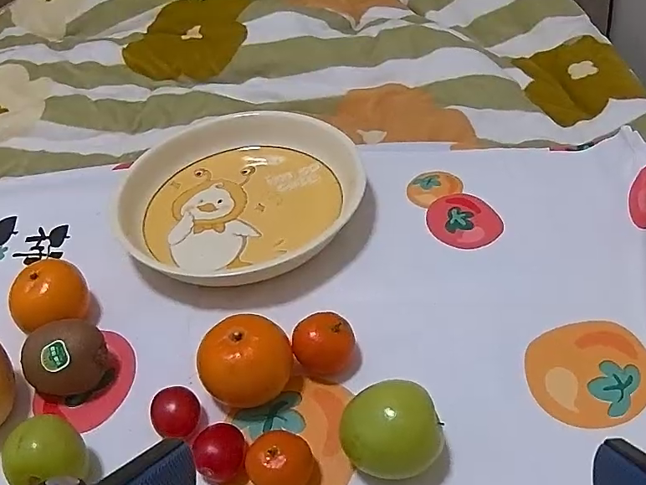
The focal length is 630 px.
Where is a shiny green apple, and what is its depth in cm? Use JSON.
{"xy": [389, 429], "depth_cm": 31.8}
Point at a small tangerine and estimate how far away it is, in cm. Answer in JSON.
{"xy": [324, 345], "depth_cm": 37.7}
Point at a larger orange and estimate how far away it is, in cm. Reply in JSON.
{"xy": [244, 360], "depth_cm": 35.4}
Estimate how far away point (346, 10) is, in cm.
112.8
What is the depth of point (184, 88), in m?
0.966
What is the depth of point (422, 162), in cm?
53.7
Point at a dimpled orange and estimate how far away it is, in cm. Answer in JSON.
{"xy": [48, 295], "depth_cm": 38.4}
